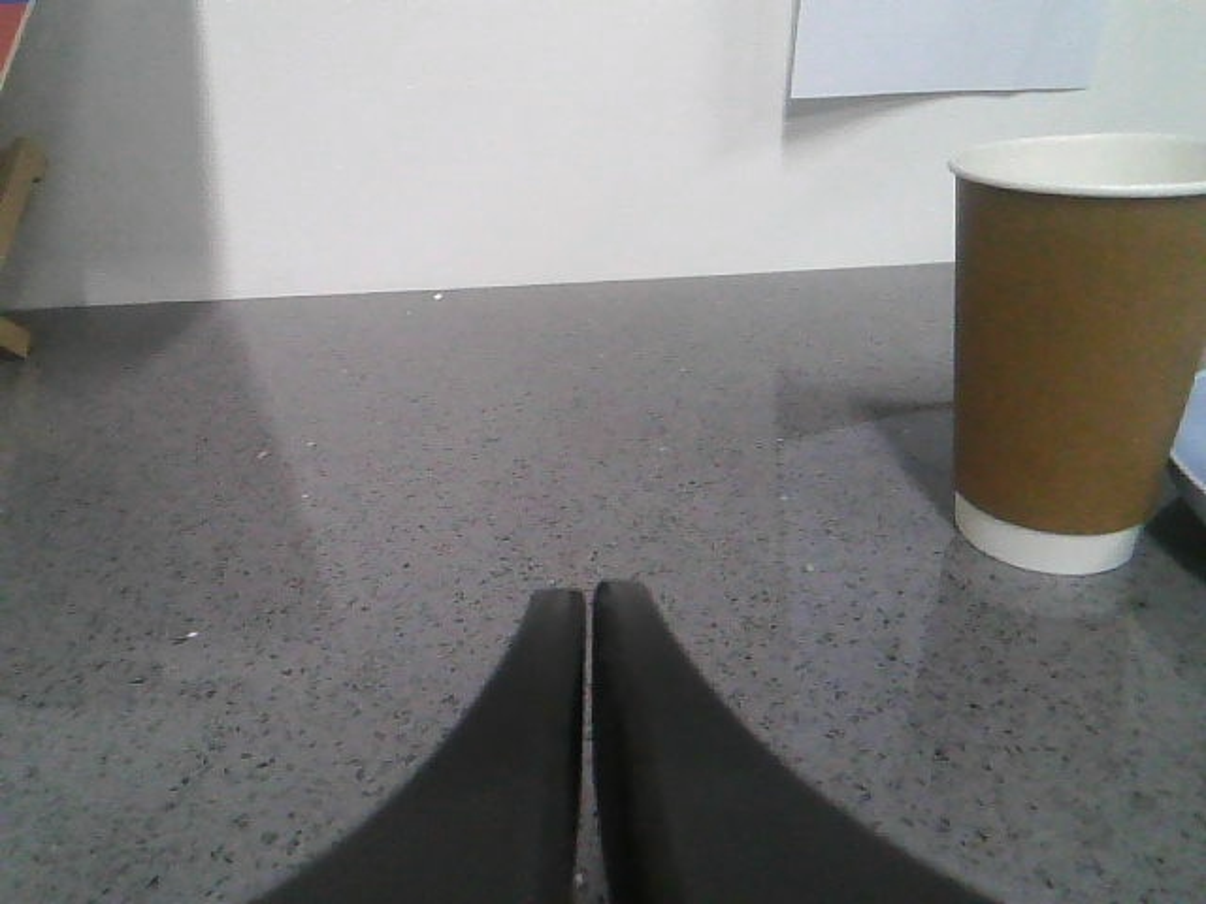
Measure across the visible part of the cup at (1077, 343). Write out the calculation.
Actual span ~ 14.5 cm
Edges: (1077, 136), (1077, 573)
Apparent span = 573 - 136 = 437 px
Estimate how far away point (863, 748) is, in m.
0.233
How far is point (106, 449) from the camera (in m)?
0.436
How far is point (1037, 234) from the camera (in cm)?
26.5
